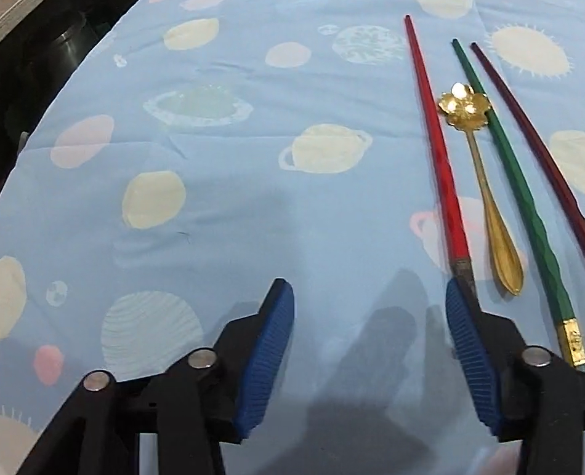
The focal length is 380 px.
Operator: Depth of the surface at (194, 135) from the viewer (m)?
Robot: 0.196 m
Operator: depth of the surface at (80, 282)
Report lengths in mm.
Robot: 160 mm
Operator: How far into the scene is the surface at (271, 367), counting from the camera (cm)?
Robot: 9.7 cm
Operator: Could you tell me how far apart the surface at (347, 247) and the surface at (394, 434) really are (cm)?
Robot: 7.6 cm
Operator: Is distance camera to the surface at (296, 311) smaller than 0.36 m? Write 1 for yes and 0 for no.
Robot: 1
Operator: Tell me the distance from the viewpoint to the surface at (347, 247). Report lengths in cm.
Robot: 15.4 cm
